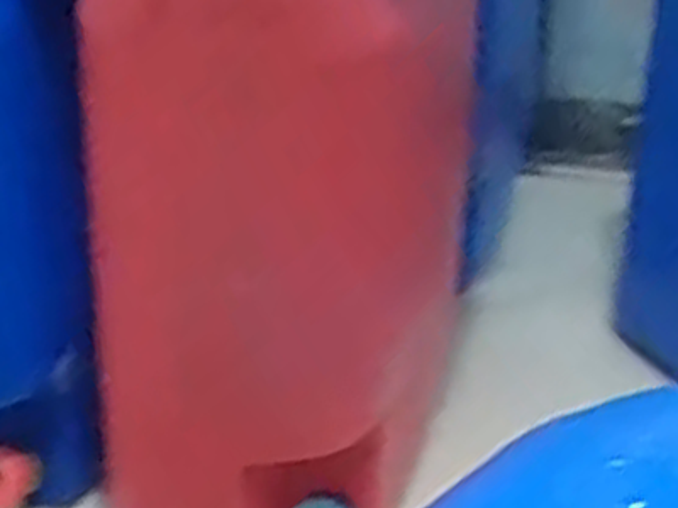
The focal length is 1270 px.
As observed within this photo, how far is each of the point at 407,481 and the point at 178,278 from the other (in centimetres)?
20.2

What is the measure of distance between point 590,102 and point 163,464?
2.162 ft

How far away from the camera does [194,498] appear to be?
0.731m

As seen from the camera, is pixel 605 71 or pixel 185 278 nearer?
pixel 185 278

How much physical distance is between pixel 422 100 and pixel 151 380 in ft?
0.776

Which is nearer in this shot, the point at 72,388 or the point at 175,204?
the point at 175,204

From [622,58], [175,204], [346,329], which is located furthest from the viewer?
[622,58]

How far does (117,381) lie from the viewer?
0.715 metres

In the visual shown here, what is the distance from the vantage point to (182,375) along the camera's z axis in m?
0.695

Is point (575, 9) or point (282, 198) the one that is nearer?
point (282, 198)

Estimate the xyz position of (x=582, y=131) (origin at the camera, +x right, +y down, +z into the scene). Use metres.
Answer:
(0.235, -0.119, 1.232)

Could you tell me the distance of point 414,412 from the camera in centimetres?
78.0

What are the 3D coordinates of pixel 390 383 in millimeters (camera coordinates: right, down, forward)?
(30, 76, 750)

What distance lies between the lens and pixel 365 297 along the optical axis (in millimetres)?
729

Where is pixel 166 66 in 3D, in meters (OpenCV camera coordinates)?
(-0.082, -0.090, 0.608)

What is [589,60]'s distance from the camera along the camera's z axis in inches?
48.25

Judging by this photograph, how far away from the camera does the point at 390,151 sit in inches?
28.82

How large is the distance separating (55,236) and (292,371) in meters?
0.151

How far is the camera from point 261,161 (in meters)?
0.646

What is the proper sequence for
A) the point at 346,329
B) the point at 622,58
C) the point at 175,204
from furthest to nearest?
the point at 622,58
the point at 346,329
the point at 175,204

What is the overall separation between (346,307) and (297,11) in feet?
0.635

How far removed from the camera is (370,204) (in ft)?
2.376

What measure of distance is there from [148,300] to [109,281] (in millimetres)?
25
